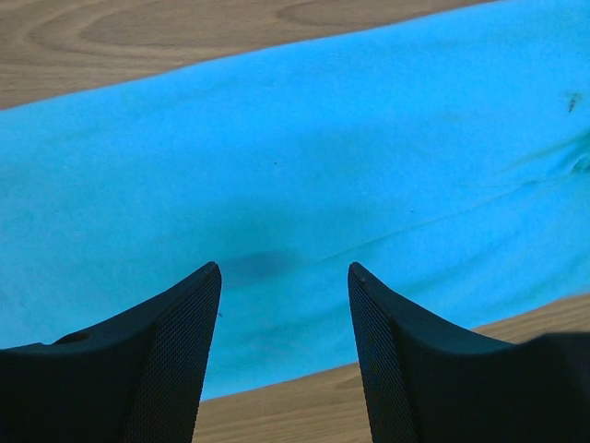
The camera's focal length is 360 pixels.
| the point at (357, 163) depth value (cm) | 19.3 |
| distance between the point at (546, 372) and the point at (287, 244) (cm) | 16.6 |
| range the point at (447, 300) to the point at (417, 271) (cm) | 2.9 |
| sensor-to-point at (287, 244) distance (cm) | 19.8 |
| 3D distance between the point at (537, 22) and the point at (123, 323) (cm) | 22.9 |
| nearest to cam (the point at (546, 372)|the point at (537, 22)) | point at (546, 372) |
| the point at (447, 300) vs the point at (123, 323) nearer | point at (123, 323) |
| the point at (417, 271) depth value (cm) | 21.3 |
